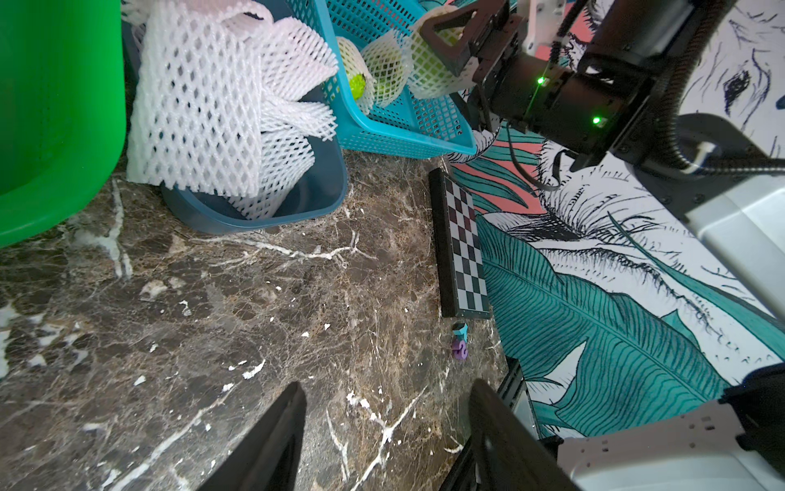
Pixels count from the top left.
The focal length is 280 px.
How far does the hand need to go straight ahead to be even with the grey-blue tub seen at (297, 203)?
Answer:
approx. 233mm
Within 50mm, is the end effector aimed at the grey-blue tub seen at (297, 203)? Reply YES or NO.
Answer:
NO
